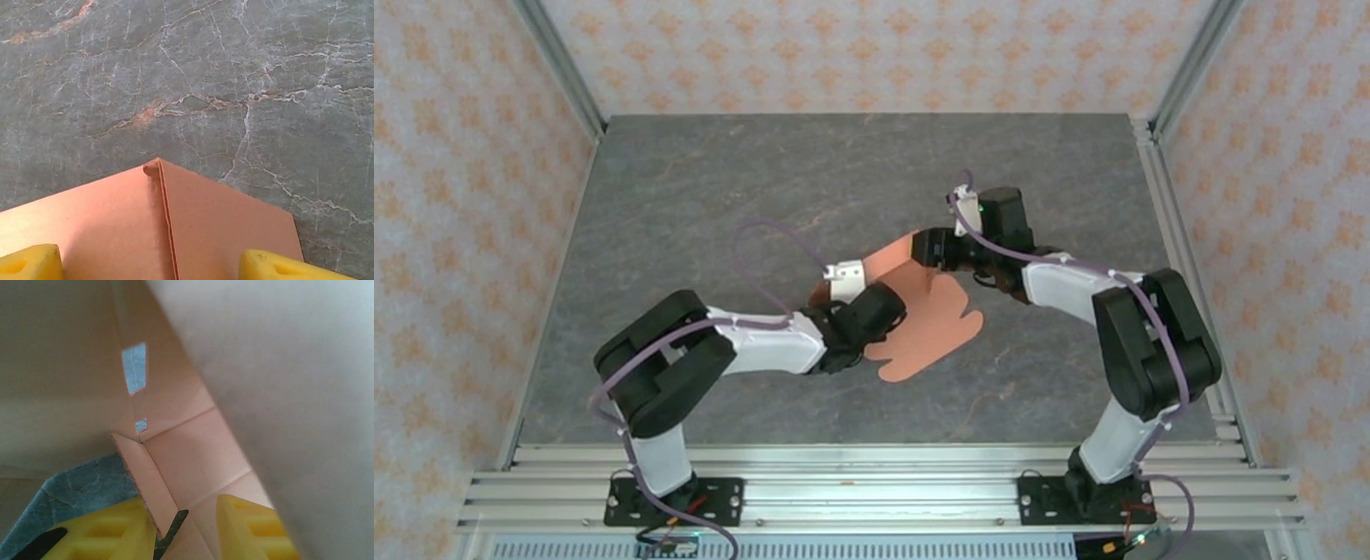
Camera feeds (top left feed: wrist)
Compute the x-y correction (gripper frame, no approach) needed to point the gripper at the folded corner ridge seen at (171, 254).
Move 0.4 cm to the right and 1.3 cm up.
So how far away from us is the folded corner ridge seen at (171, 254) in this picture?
I'd say 8.0 cm.
